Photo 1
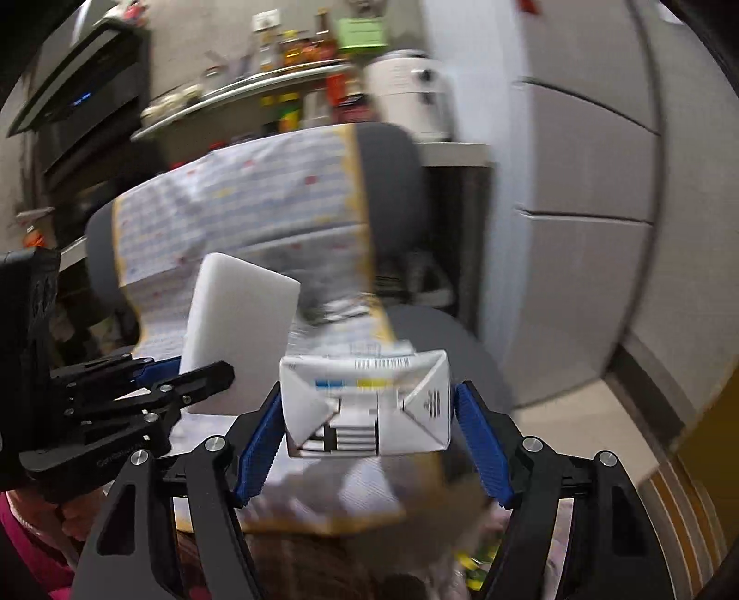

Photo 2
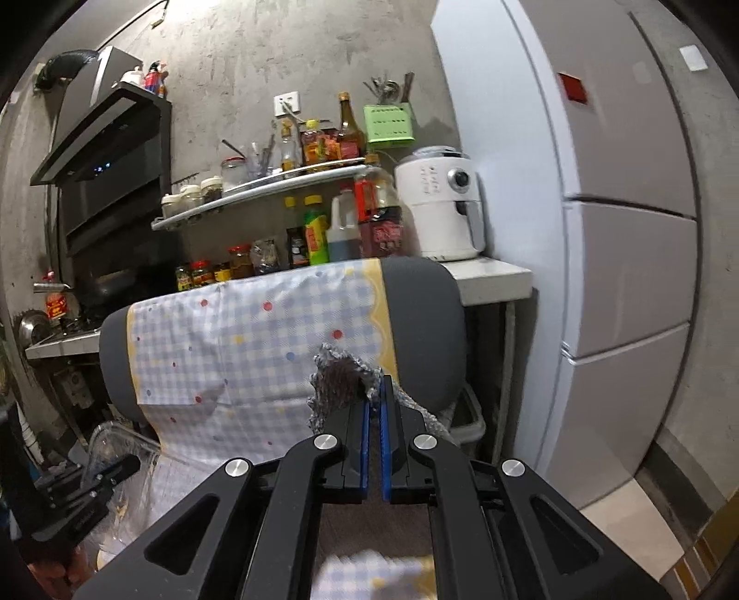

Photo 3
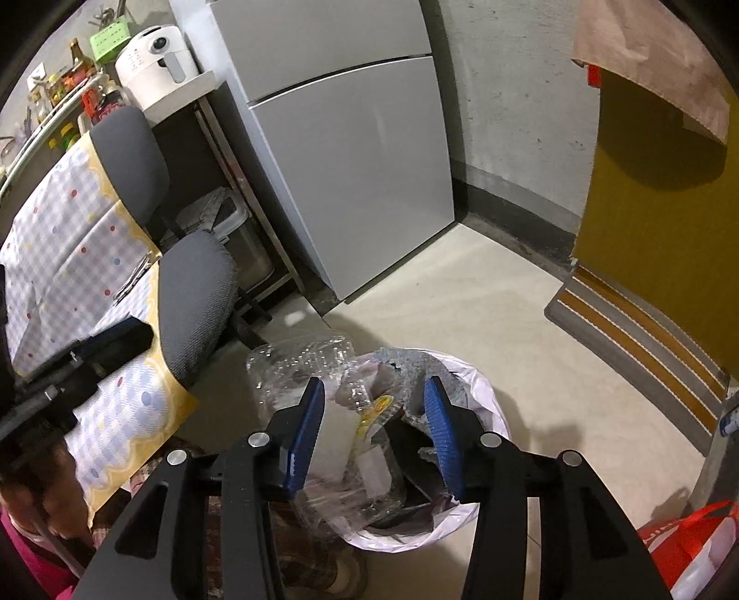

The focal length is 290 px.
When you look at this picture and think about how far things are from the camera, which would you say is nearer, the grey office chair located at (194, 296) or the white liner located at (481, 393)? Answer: The grey office chair
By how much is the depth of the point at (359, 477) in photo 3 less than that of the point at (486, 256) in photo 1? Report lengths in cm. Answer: 39.5 centimeters
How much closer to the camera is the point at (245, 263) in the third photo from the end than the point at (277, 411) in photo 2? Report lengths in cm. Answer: 28.3 centimeters
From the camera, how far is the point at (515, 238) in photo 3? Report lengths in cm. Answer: 87.0 centimeters
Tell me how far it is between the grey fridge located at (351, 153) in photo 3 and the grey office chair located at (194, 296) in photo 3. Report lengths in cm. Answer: 48.5 centimeters
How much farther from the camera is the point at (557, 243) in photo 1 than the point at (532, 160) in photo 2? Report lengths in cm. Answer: 7.5 centimeters
